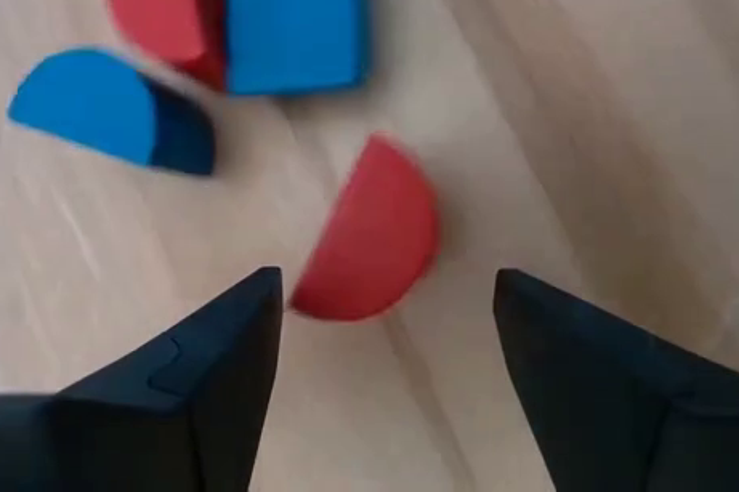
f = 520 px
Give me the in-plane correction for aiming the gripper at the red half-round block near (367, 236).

0.005 m to the left and 0.014 m up.

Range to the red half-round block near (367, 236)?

0.105 m or so.

